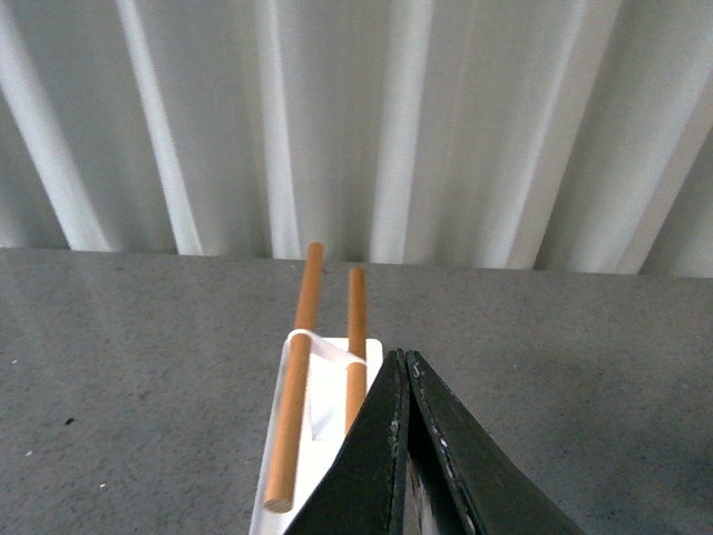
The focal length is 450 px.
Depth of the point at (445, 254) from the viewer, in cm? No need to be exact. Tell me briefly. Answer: The point at (445, 254) has a depth from the camera of 67cm.
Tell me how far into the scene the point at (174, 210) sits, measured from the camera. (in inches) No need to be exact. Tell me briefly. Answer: The point at (174, 210) sits 24in from the camera.
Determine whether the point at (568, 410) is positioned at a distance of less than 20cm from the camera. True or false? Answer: False
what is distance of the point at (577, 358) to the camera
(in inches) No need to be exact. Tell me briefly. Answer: Relative to the camera, the point at (577, 358) sits at a depth of 20in.
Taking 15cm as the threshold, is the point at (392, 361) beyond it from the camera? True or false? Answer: False
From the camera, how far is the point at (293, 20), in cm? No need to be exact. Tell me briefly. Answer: The range from the camera to the point at (293, 20) is 45cm.
